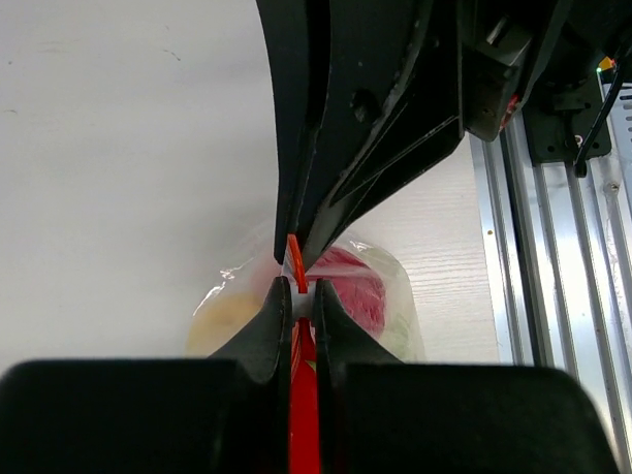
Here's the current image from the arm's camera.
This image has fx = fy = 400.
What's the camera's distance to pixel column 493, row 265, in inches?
Approximately 14.6in
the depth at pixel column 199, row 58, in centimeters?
Approximately 43.2cm
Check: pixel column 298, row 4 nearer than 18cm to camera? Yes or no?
Yes
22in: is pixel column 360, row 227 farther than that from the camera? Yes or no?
No
